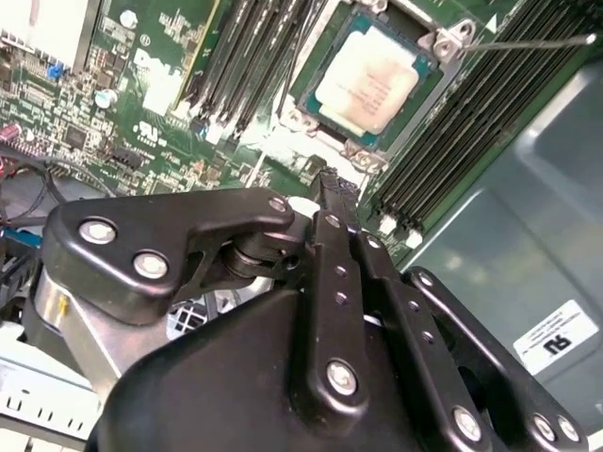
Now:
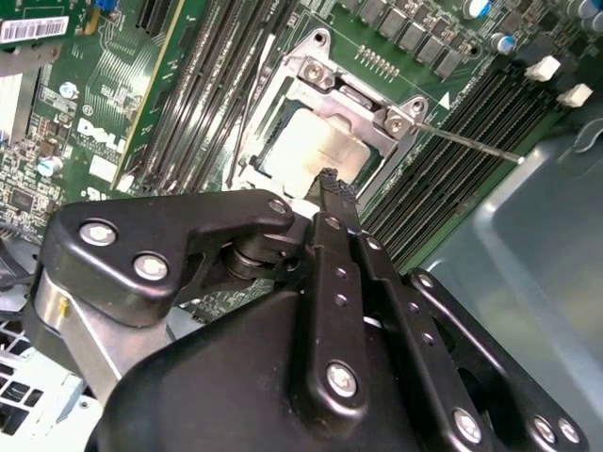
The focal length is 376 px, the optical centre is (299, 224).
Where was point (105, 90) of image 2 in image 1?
[164, 19]
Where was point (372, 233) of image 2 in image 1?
[415, 164]
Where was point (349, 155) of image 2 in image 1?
[397, 81]
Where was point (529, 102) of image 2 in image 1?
[576, 20]
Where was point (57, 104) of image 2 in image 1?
[115, 34]
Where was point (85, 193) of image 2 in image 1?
[137, 128]
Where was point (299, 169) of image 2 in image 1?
[348, 97]
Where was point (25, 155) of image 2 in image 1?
[82, 89]
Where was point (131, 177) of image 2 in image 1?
[188, 104]
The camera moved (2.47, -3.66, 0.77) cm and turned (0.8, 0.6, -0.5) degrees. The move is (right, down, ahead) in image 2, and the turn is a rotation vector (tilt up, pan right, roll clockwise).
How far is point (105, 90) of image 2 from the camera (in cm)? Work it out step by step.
Same point in image 1: (164, 19)
Lens distortion: small
With the camera's turn undone = (164, 19) rotated by (-0.8, -0.6, 0.5) degrees = (162, 24)
Disparity in y = 24 - 90 = -66 px
Pixels from centre = 24 - 224 = -200 px
Depth = (focal length * move down - pixels from centre * move ahead) / disparity = (376 * (-3.66) - (-200) * 0.77) / (-66) = (-1376.16 - (-154)) / (-66) = -1222.16 / (-66) = 18.5 cm
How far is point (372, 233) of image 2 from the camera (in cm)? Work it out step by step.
Same point in image 1: (415, 164)
Lens distortion: small
With the camera's turn undone = (415, 164) rotated by (-0.8, -0.6, 0.5) degrees = (411, 171)
Disparity in y = 171 - 233 = -62 px
Pixels from centre = 171 - 224 = -53 px
Depth = (focal length * move down - pixels from centre * move ahead) / disparity = (376 * (-3.66) - (-53) * 0.77) / (-62) = (-1376.16 - (-40.81)) / (-62) = -1335.35 / (-62) = 21.5 cm
